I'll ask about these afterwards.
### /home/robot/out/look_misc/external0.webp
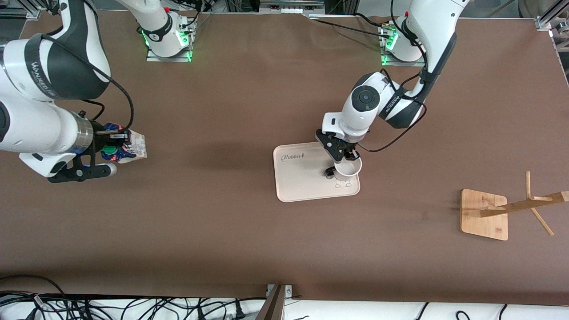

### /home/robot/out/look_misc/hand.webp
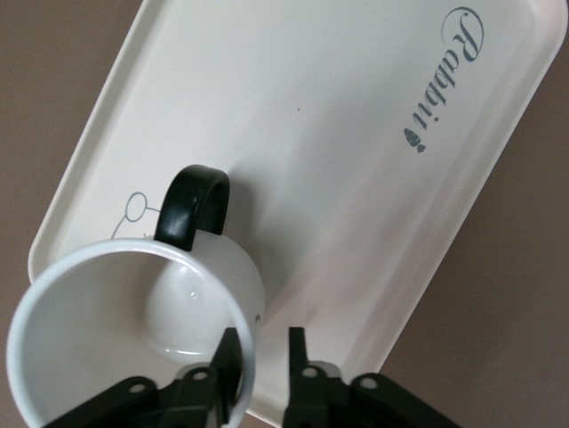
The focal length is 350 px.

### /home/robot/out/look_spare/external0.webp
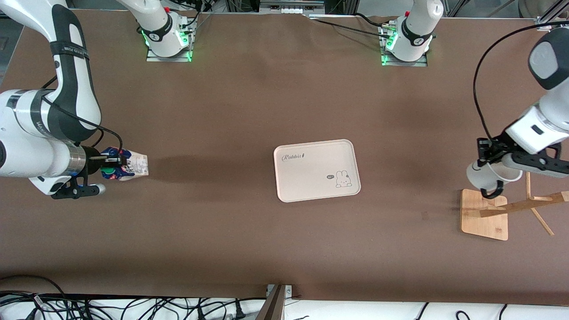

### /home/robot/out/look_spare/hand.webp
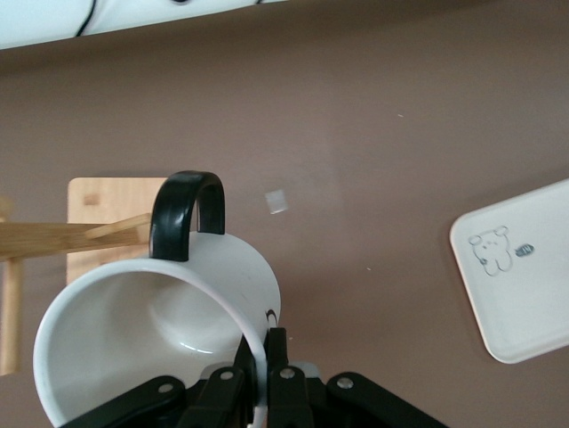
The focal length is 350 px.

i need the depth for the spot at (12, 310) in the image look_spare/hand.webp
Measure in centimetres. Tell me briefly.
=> It's about 23.8 cm away.
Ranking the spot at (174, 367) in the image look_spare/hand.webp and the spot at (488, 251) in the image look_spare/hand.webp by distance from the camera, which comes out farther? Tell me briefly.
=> Probably the spot at (488, 251) in the image look_spare/hand.webp.
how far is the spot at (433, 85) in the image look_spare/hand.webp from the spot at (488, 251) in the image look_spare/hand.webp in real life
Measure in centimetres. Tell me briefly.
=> Around 25.2 cm, point to point.
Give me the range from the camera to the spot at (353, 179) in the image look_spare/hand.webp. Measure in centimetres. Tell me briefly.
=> I'd say 49.3 cm.
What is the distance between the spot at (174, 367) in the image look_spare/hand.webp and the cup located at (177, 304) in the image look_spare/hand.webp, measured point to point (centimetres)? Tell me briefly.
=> ~3.7 cm
